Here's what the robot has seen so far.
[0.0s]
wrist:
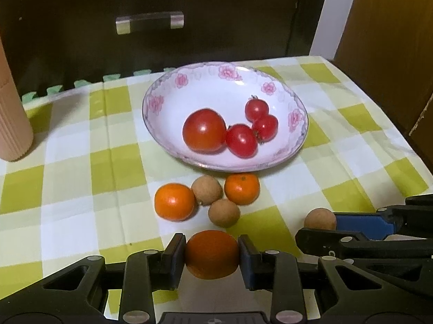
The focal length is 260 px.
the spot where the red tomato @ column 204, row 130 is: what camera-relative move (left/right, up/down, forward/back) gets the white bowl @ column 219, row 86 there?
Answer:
Left: 1.6 centimeters, down: 7.6 centimeters, back: 8.8 centimeters.
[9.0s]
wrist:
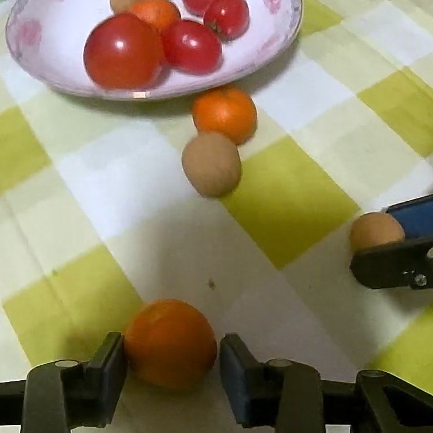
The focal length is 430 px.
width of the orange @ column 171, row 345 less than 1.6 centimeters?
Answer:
No.
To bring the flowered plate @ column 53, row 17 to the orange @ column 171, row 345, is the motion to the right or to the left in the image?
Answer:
Right.
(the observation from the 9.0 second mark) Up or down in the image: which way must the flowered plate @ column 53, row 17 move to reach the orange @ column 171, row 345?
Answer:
Down.
